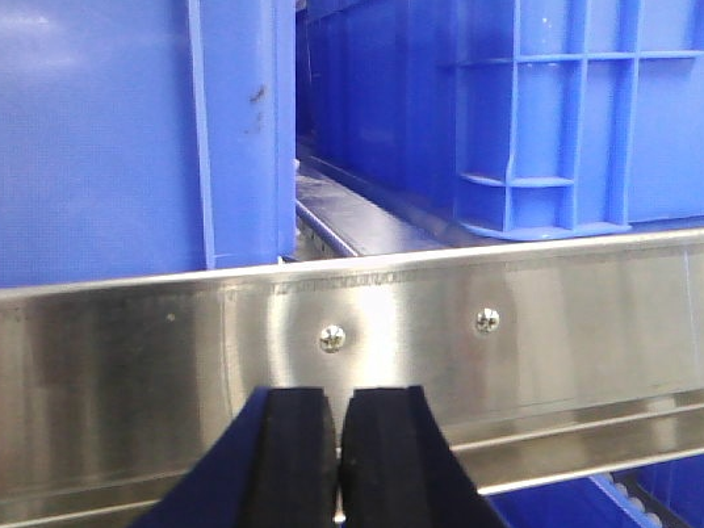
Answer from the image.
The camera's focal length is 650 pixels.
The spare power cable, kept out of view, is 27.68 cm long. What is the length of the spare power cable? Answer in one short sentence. The spare power cable is 27.68 cm long.
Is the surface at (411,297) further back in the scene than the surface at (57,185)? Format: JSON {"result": true}
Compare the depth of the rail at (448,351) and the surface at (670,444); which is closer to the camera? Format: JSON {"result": "rail at (448,351)"}
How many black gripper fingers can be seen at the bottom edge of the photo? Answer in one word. Two
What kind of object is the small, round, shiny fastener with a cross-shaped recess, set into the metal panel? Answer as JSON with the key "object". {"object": "screw"}
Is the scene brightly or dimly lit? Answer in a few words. Brightly lit
